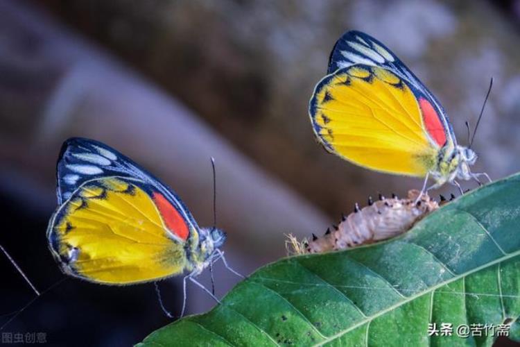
camera range to the butterfly near column 123, row 222: 17.8 cm
nearest to cam (the spiky pupa case near column 369, row 224|the point at column 97, row 196): The spiky pupa case near column 369, row 224
the point at column 89, row 195 depth value: 17.8 cm
the point at column 417, row 286/the point at column 82, row 229 farther from lens: The point at column 82, row 229
the butterfly near column 123, row 222 to the spiky pupa case near column 369, row 224 straight line: 5.0 cm
